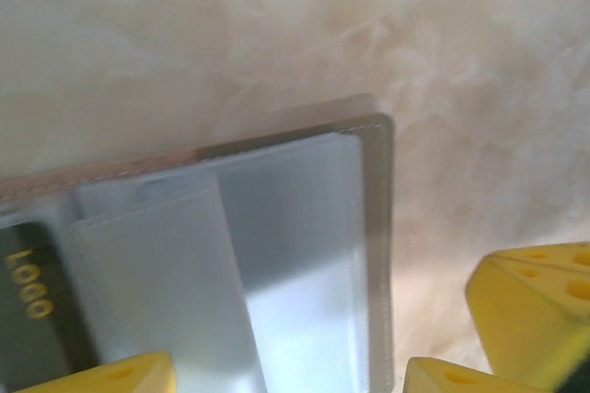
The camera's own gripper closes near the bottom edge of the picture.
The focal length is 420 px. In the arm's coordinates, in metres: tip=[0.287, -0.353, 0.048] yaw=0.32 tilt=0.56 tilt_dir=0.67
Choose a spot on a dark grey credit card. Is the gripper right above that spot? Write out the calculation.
Dark grey credit card: at (18, 310)
Spot straight below the gripper: (245, 328)
Error right in the picture ≈ -0.051 m
Error up in the picture ≈ 0.016 m
Picture right, in the arm's axes = (cos(yaw), sin(yaw)) = (cos(0.32), sin(0.32)) = (0.949, 0.315)
Picture up, in the arm's axes = (-sin(yaw), cos(yaw)) = (-0.315, 0.949)
Move = error right × picture right + error up × picture up = -0.051 × (0.949, 0.315) + 0.016 × (-0.315, 0.949) = (-0.053, -0.001) m
New position = tip + move = (0.287, -0.353) + (-0.053, -0.001) = (0.234, -0.354) m
Distance to move = √((-0.053)² + (-0.001)²) = 0.053 m
Lined up (within 0.02 m)? 0.053 ≥ 0.02, so no
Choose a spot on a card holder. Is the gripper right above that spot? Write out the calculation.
Card holder: at (157, 261)
Spot straight below the gripper: (245, 328)
Error right in the picture ≈ -0.022 m
Error up in the picture ≈ 0.023 m
Picture right, in the arm's axes = (cos(yaw), sin(yaw)) = (cos(0.32), sin(0.32)) = (0.949, 0.315)
Picture up, in the arm's axes = (-sin(yaw), cos(yaw)) = (-0.315, 0.949)
Move = error right × picture right + error up × picture up = -0.022 × (0.949, 0.315) + 0.023 × (-0.315, 0.949) = (-0.028, 0.015) m
New position = tip + move = (0.287, -0.353) + (-0.028, 0.015) = (0.259, -0.338) m
Distance to move = √((-0.028)² + 0.015²) = 0.032 m
Lined up (within 0.02 m)? 0.032 ≥ 0.02, so no
